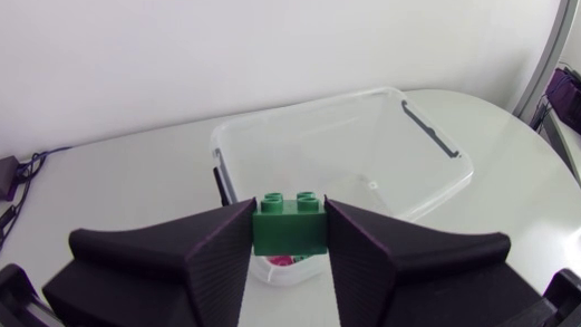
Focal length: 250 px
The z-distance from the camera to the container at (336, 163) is 17 inches.
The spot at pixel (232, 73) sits 19 inches from the camera.
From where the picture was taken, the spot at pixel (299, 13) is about 17 inches away.
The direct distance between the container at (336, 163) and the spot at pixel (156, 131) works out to 16 inches.
